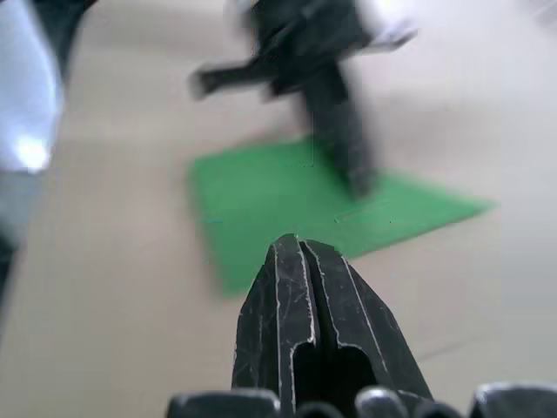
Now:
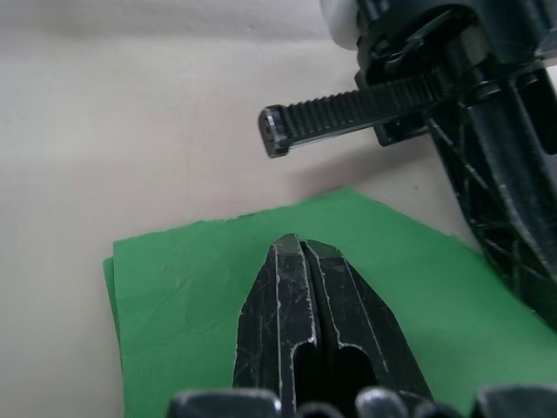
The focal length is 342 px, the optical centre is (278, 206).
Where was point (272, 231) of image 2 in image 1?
[309, 149]
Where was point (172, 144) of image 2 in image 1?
[242, 106]
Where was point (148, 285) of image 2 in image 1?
[241, 171]
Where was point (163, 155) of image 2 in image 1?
[237, 112]
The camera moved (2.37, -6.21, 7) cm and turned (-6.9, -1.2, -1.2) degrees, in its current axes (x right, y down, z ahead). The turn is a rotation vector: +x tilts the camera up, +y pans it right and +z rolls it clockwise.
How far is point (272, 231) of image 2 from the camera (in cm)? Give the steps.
Same point in image 1: (309, 149)
Lens distortion: small
Without the rotation = (309, 149) rotated by (6.9, 1.2, 1.2) degrees = (319, 106)
Shift in y = 106 - 231 = -125 px
Pixels from centre = 106 - 206 = -100 px
Depth = (focal length · move down - pixels from centre · move ahead) / shift = (342 · (-6.21) - (-100) · 7) / (-125) = (-2123.82 - (-700)) / (-125) = -1423.82 / (-125) = 11.4 cm
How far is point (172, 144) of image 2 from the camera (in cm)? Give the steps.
Same point in image 1: (242, 106)
Lens distortion: small
Without the rotation = (242, 106) rotated by (6.9, 1.2, 1.2) degrees = (250, 59)
Shift in y = 59 - 144 = -85 px
Pixels from centre = 59 - 206 = -147 px
Depth = (focal length · move down - pixels from centre · move ahead) / shift = (342 · (-6.21) - (-147) · 7) / (-85) = (-2123.82 - (-1029)) / (-85) = -1094.82 / (-85) = 12.9 cm
